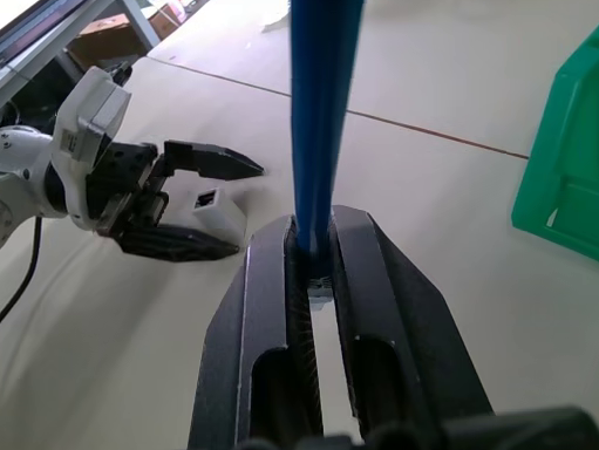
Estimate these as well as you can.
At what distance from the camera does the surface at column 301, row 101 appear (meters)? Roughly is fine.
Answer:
about 0.06 meters
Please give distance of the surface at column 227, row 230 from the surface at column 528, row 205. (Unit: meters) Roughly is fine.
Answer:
about 0.18 meters
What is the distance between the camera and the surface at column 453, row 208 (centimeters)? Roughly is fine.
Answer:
about 25 centimeters
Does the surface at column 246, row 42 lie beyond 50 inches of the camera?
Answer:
nope
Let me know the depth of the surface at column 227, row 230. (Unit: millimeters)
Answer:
about 311 millimeters
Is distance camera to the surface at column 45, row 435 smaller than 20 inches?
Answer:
yep
